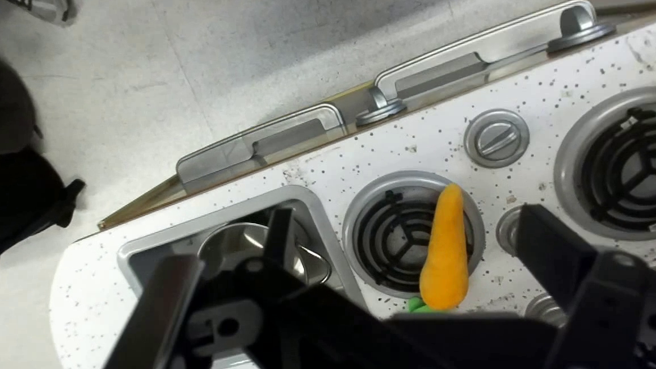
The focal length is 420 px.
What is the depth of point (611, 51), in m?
0.34
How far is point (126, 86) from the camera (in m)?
1.03
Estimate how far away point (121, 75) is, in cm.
101.8
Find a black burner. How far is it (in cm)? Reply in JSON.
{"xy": [639, 170], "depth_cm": 35.1}
